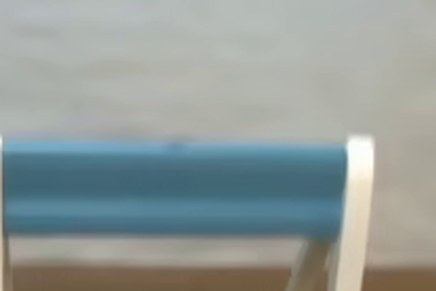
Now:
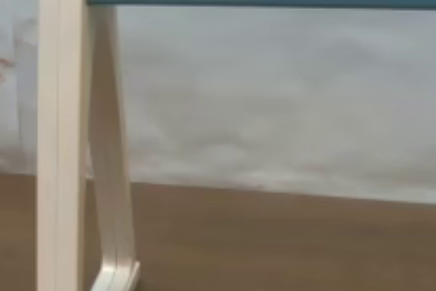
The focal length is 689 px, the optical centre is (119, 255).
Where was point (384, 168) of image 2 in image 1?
[171, 244]
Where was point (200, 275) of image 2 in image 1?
out of view
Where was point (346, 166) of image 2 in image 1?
[146, 244]
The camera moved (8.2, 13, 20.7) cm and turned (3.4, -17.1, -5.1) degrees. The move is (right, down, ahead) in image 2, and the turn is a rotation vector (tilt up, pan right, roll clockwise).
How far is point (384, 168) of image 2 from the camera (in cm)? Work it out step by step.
In image 1: (171, 244)
Lens distortion: small
Corrected for the turn = (171, 244) rotated by (-3.4, 17.1, 5.1) degrees = (388, 301)
Shift in y = 301 - 168 = 133 px
Pixels from centre = 301 - 255 = 46 px
Depth = (focal length × move down - pixels from centre × move ahead) / shift = (689 × 13 - 46 × 20.7) / 133 = (8957 - 952.2) / 133 = 8004.8 / 133 = 60.2 cm
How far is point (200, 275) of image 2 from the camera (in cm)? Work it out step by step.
In image 1: out of view, so can't triangulate
Depth ≈ 50.6 cm
